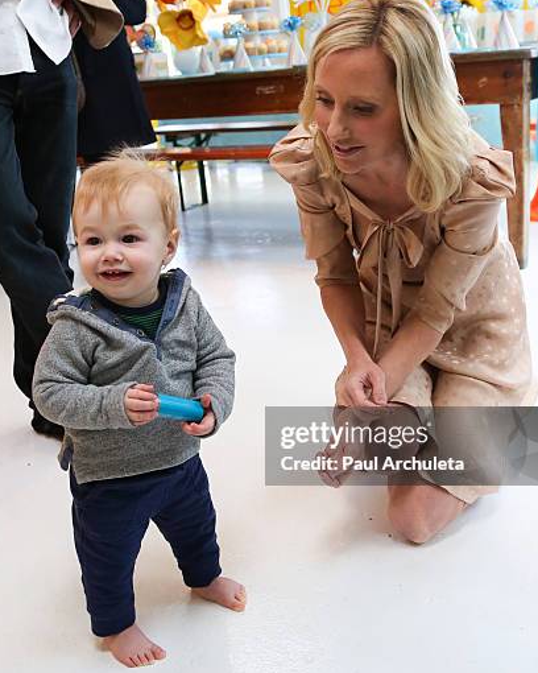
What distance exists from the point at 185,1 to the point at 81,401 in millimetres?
2867

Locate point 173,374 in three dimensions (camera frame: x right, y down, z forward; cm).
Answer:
(-12, 5, 101)

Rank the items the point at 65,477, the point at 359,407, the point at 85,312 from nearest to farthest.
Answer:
the point at 85,312, the point at 359,407, the point at 65,477

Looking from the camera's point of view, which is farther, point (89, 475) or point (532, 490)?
point (532, 490)

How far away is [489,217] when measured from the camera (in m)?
1.21

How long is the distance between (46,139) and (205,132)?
2418 millimetres

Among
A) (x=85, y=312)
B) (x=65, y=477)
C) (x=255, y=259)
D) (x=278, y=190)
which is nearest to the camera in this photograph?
(x=85, y=312)

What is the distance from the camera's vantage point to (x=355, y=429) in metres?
1.35

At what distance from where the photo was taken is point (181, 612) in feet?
3.72

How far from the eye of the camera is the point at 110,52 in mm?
2199

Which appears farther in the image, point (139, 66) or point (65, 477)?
point (139, 66)

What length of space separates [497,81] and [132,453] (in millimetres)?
1994

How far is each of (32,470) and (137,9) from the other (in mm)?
1646

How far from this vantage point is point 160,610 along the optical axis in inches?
44.9

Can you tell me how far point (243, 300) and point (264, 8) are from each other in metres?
1.73

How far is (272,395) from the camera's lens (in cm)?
180

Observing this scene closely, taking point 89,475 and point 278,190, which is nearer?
point 89,475

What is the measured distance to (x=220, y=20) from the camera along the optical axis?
5.89 metres

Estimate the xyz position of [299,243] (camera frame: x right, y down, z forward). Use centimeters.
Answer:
(13, -38, 327)

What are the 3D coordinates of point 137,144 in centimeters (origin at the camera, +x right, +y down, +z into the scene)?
(-39, -57, 235)

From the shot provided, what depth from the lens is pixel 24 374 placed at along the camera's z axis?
5.55 ft

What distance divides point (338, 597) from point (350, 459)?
0.27m

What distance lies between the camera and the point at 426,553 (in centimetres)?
121
